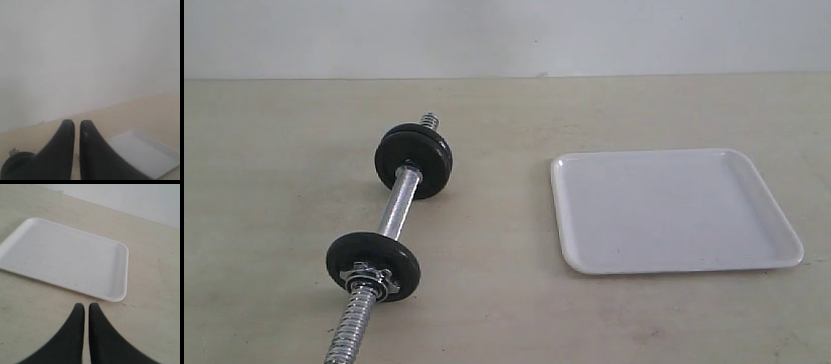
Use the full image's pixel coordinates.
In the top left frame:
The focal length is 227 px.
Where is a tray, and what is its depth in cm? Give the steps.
Location: (146, 154)
Edge pixels: (112, 137), (173, 168)
Size in the image = sqrt((173 - 112)**2 + (168 - 137)**2) = 68 px
Physical size ~ 19.2 cm
Distance = focal length * physical size / size in the image = 227 * 19.2 / 68 = 64.1 cm
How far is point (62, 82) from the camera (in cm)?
78.6
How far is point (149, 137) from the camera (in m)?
0.712
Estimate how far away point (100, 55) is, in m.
0.823
